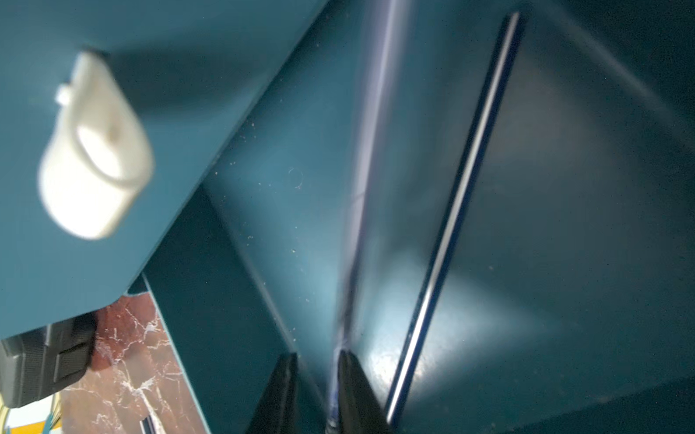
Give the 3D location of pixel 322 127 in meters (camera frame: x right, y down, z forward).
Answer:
(-0.013, -0.042, 0.146)

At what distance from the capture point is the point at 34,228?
6.0cm

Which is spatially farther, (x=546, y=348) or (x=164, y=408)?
(x=164, y=408)

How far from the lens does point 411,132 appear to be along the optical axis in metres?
0.129

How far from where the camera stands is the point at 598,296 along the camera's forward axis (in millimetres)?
111

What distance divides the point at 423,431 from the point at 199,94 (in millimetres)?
153

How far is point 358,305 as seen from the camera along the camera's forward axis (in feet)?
0.480

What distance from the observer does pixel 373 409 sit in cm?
7.3

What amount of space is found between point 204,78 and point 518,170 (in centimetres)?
10.9

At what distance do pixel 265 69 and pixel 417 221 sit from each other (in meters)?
0.088

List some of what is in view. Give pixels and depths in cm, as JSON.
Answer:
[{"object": "blurred black pencil", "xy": [375, 124], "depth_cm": 13.5}]

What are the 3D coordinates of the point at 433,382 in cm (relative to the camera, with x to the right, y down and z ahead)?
(3.6, 6.6, 13.7)

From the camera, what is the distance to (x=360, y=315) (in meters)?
0.146

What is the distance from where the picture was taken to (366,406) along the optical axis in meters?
0.073

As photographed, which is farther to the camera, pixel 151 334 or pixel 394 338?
pixel 151 334

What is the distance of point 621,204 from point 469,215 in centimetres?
4.4

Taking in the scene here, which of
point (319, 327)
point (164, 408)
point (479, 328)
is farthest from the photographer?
point (164, 408)

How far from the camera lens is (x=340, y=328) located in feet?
0.496
